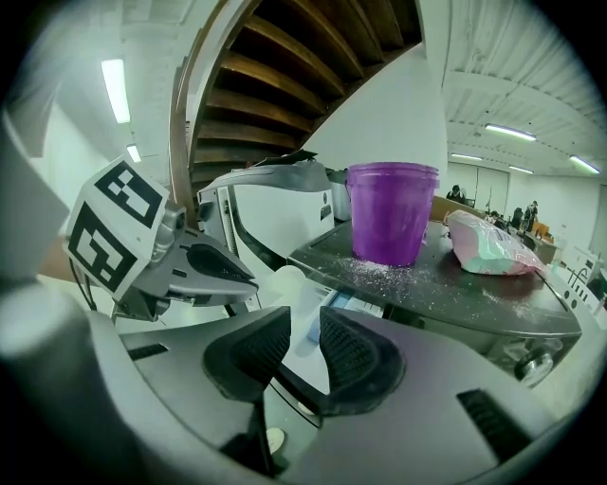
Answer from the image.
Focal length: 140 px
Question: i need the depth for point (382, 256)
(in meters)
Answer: 0.230 m.

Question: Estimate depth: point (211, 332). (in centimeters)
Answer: 5.7 cm.

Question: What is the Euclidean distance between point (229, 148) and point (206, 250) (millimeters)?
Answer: 1544 mm.

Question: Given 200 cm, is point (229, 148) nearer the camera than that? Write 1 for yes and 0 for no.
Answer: 1

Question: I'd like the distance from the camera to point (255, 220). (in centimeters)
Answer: 51.3 cm.

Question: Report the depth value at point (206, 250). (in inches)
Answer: 6.0 in.

